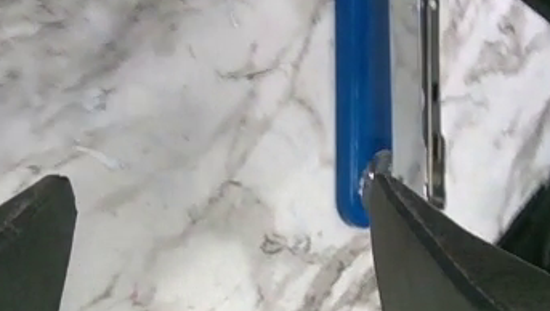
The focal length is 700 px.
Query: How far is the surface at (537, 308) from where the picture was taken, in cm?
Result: approx. 8.0 cm
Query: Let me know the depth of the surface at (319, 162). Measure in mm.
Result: approx. 283 mm
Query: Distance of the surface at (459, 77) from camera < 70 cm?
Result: yes
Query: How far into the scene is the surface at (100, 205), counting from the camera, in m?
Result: approx. 0.210 m
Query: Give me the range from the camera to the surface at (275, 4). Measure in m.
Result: approx. 0.245 m
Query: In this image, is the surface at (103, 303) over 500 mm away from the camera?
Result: no
